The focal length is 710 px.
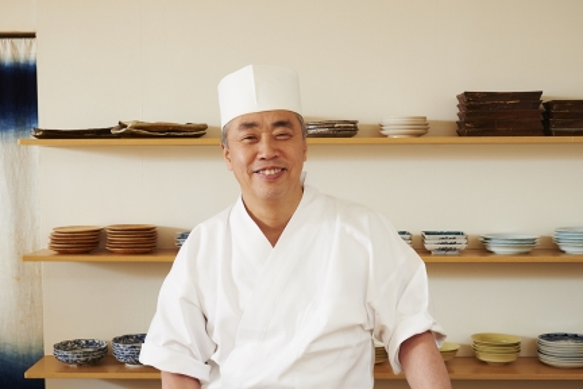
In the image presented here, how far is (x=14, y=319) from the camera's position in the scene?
137 inches

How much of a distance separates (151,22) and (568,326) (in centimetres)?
242

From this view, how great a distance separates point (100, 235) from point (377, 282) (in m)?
1.81

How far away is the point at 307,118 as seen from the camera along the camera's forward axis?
3.36 metres

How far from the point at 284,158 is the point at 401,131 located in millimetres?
1270

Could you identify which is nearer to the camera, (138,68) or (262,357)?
(262,357)

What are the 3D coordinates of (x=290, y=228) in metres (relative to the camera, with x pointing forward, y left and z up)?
(1.97, 0.00, -0.10)

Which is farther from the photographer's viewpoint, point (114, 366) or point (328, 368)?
point (114, 366)

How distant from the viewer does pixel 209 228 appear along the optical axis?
6.69 feet

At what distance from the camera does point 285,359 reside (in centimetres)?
183

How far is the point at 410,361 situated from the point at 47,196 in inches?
85.6

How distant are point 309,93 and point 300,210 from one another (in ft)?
4.72

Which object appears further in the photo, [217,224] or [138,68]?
[138,68]

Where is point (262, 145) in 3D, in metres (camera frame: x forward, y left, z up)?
(1.96, 0.08, 0.13)

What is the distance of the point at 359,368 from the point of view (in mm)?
1895

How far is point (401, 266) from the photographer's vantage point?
1.96 metres

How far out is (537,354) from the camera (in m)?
3.30

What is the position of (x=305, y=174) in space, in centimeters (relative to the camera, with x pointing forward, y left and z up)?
(215, -4, 6)

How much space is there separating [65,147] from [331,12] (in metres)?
1.40

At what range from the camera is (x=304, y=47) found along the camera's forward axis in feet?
11.0

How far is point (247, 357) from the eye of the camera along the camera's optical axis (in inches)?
73.2
